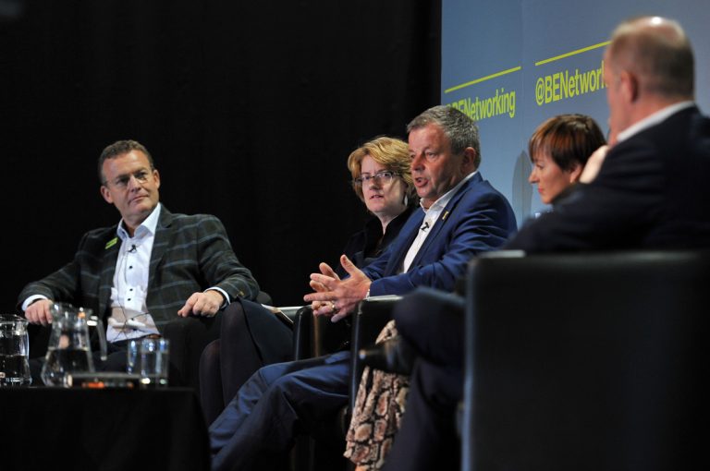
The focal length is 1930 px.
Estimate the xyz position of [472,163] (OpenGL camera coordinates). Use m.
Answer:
(0.46, 0.28, -7.47)

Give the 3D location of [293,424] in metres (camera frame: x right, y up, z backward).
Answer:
(-0.20, -0.61, -6.25)

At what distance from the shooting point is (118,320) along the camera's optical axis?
894cm

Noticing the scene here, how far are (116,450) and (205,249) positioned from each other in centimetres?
468

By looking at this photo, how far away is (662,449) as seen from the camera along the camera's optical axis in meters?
3.43

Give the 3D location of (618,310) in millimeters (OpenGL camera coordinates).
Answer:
(472, -135, -3465)

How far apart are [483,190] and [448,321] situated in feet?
10.0

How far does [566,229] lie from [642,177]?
19 cm

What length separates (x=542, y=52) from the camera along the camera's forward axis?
8.70m

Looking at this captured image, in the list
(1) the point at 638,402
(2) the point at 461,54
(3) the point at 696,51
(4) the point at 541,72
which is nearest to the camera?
(1) the point at 638,402

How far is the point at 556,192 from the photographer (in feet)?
17.8

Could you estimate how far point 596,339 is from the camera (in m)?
3.47

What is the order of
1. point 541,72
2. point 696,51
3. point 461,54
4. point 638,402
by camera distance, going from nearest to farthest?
point 638,402 → point 696,51 → point 541,72 → point 461,54

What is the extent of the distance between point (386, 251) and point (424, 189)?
0.82 metres

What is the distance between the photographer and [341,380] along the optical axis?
21.1ft

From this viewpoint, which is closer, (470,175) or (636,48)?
(636,48)

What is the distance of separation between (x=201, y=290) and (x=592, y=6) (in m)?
2.33

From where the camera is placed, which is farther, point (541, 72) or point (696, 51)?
point (541, 72)

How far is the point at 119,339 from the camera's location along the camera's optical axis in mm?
8789

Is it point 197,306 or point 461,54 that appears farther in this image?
point 461,54

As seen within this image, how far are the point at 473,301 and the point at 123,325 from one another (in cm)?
544

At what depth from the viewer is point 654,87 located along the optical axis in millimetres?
3836

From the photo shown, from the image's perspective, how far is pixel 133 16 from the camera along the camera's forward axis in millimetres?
10828
